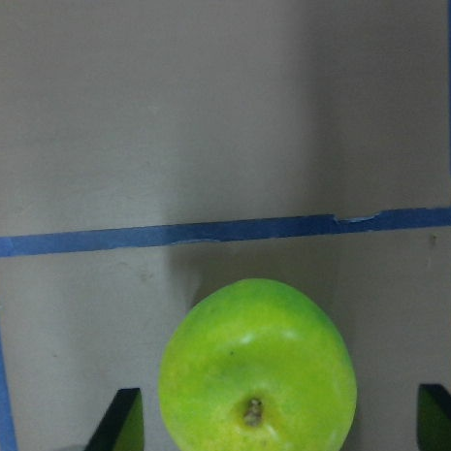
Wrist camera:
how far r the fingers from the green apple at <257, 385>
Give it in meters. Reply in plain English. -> Straight-line range from the fingertips to the green apple at <257, 385>: 0.01 meters.
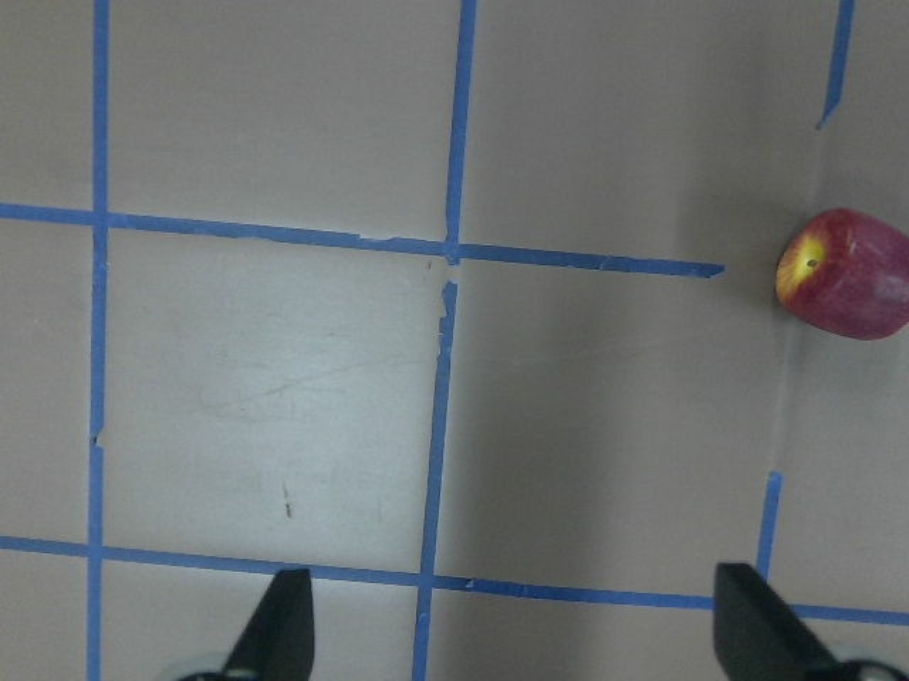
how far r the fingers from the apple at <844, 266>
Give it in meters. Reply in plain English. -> Straight-line range from the fingertips to the apple at <844, 266>: 0.34 meters.
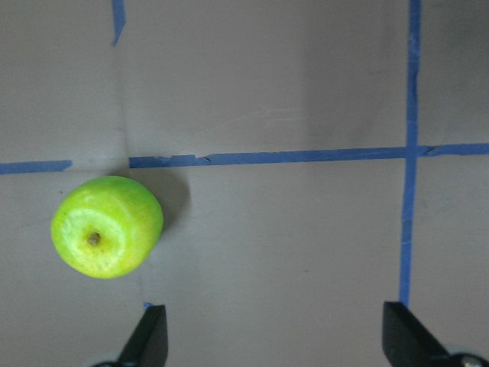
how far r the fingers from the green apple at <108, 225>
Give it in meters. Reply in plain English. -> Straight-line range from the fingertips to the green apple at <108, 225>: 0.16 meters.
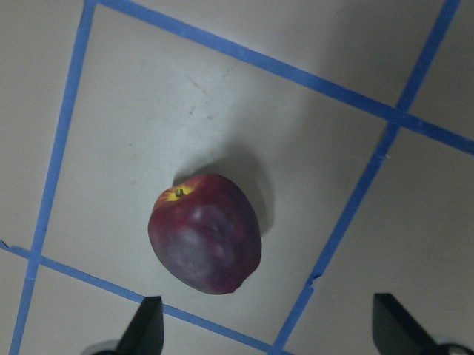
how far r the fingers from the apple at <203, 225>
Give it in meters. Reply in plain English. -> Straight-line range from the fingertips to the apple at <203, 225>: 0.08 meters.
